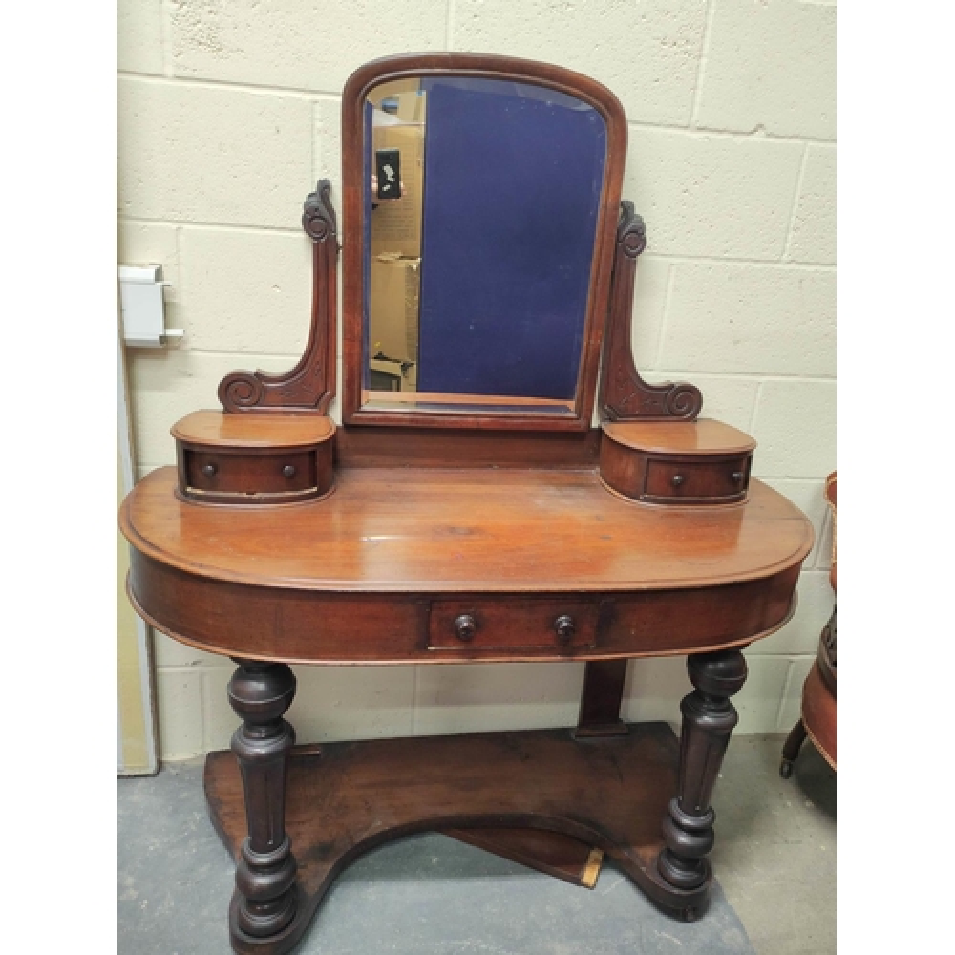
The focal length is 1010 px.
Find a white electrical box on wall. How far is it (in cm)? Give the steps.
Pixel: (144, 306)
Edges: (136, 266), (151, 346)
Span in the image = sqrt((151 - 136)^2 + (346 - 266)^2) = 81 px
Physical span: about 15.5 cm
Distance = focal length * physical span / span in the image = 1010 * 15.5 / 81 = 193.3 cm
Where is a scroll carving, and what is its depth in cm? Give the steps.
Pixel: (321, 331)
Edges: (277, 409), (331, 184)
Span in the image = sqrt((331 - 277)^2 + (409 - 184)^2) = 231 px
Physical span: about 44.9 cm
Distance = focal length * physical span / span in the image = 1010 * 44.9 / 231 = 196.3 cm
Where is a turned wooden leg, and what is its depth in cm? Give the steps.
Pixel: (264, 797)
Edges: (262, 663), (264, 936)
Span in the image = sqrt((264 - 262)^2 + (936 - 663)^2) = 273 px
Physical span: about 47.4 cm
Distance = focal length * physical span / span in the image = 1010 * 47.4 / 273 = 175.4 cm
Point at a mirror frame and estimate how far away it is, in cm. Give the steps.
Pixel: (358, 233)
Edges: (465, 424), (480, 54)
Span in the image = sqrt((480 - 465)^2 + (424 - 54)^2) = 370 px
Physical span: about 68.4 cm
Distance = focal length * physical span / span in the image = 1010 * 68.4 / 370 = 186.7 cm
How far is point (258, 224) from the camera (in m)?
1.919
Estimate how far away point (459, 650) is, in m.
1.660
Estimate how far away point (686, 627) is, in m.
1.710
